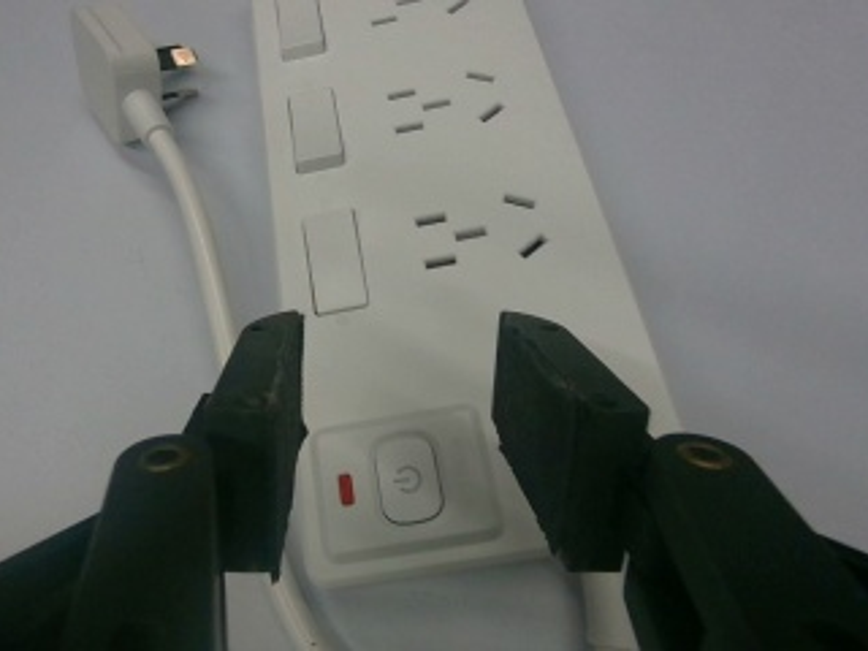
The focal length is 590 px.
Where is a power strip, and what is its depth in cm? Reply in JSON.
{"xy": [454, 259], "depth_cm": 14.7}
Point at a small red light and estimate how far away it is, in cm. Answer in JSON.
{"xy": [345, 486], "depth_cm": 12.8}
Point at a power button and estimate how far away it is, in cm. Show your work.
Position in the image: (413, 481)
Opposite edges: (398, 435), (416, 523)
Span in pixels = sqrt((416 - 398)^2 + (523 - 435)^2) = 90 px
Actual span: about 1.9 cm
Distance from the camera = focal length * actual span / span in pixels = 590 * 1.9 / 90 = 12.5 cm
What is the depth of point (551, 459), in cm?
8.0
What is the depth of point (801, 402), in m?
0.14
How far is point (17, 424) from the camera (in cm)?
17.5
